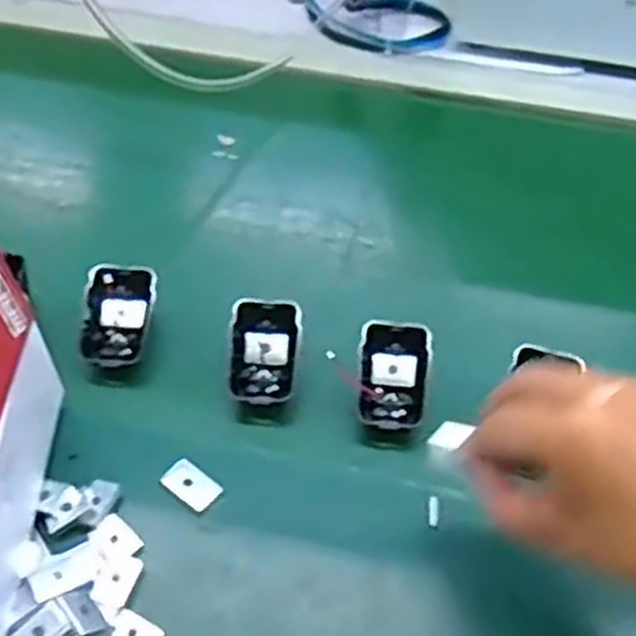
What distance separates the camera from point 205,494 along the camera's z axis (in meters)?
0.511

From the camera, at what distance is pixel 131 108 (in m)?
0.878

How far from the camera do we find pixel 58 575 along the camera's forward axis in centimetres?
46.6

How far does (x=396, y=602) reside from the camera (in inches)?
18.67

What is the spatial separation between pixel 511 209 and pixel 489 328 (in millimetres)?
151

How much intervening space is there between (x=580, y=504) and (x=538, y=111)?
0.502 metres

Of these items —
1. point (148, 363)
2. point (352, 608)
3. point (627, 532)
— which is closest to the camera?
point (627, 532)

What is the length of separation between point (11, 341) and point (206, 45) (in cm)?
48.2

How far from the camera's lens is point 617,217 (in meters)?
0.720

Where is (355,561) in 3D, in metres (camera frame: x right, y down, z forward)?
(0.022, 0.140, 0.490)

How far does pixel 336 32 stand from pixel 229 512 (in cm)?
50.8

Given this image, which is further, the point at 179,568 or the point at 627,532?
the point at 179,568

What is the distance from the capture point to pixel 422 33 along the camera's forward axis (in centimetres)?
85.4

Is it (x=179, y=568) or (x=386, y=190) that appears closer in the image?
(x=179, y=568)

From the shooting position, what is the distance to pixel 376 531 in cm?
50.0

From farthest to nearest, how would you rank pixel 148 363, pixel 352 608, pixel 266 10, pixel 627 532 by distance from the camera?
1. pixel 266 10
2. pixel 148 363
3. pixel 352 608
4. pixel 627 532

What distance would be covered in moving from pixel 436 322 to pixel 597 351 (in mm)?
122

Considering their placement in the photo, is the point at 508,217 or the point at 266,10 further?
the point at 266,10

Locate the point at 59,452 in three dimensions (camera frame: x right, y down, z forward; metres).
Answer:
(-0.159, 0.083, 0.533)

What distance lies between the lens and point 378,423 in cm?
54.8

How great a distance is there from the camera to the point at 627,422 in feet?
1.169

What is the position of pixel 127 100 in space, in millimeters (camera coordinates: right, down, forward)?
(-188, -215, 874)

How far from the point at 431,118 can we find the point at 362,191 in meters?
0.088
